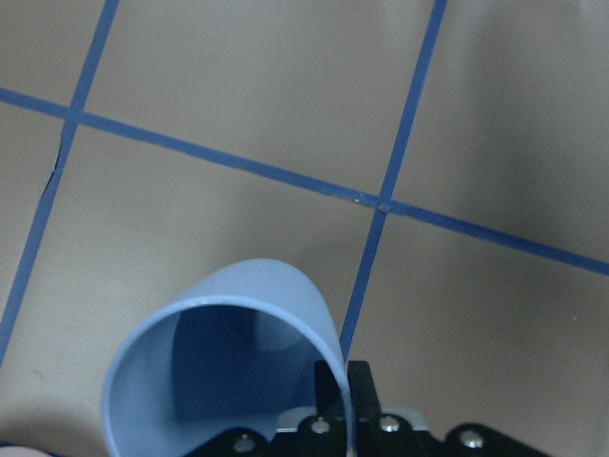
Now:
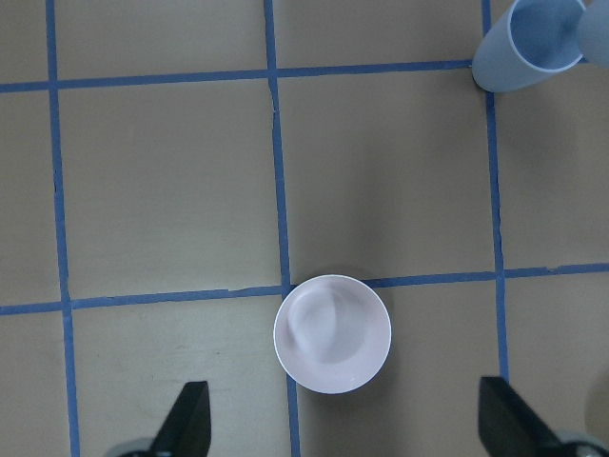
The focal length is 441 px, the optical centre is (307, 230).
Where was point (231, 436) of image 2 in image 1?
out of view
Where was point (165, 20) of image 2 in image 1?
out of view
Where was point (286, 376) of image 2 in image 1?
out of view
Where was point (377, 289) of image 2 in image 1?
out of view
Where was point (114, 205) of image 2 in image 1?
out of view
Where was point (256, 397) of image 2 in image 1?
out of view
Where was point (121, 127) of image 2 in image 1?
out of view
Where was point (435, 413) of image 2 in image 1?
out of view
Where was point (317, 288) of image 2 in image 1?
out of view
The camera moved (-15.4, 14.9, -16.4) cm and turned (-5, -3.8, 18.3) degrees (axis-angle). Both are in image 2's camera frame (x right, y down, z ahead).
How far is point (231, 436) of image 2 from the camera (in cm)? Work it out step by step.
Same point in image 1: out of view, so can't triangulate
Estimated depth ≈ 48.6 cm
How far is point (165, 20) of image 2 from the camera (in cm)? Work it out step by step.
Same point in image 1: out of view, so can't triangulate
Estimated depth ≈ 48.6 cm
